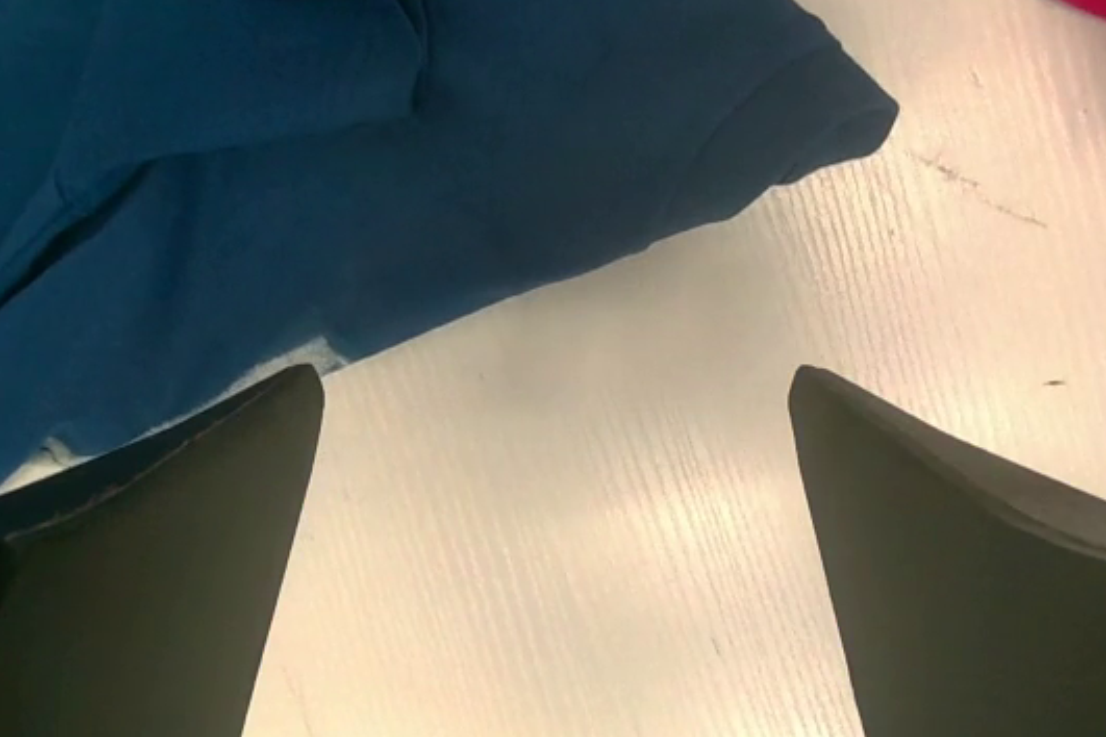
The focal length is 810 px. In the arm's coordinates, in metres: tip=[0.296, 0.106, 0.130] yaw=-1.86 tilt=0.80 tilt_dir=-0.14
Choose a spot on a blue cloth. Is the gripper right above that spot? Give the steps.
Blue cloth: pixel (278, 63)
Where the gripper would land: (613, 304)
Error right in the picture ~ -0.111 m
Error up in the picture ~ 0.081 m
Picture right, in the arm's axes = (cos(yaw), sin(yaw)) = (cos(-1.86), sin(-1.86)) = (-0.285, -0.958)
Picture up, in the arm's axes = (-sin(yaw), cos(yaw)) = (0.958, -0.285)
Move = error right * picture right + error up * picture up = -0.111 * (-0.285, -0.958) + 0.081 * (0.958, -0.285) = (0.109, 0.083) m
Goal = tip + move = (0.296, 0.106) + (0.109, 0.083) = (0.405, 0.189) m
Distance to move = sqrt(0.109**2 + 0.083**2) = 0.137 m
Lined up (within 0.02 m)? 0.137 >= 0.02, so no
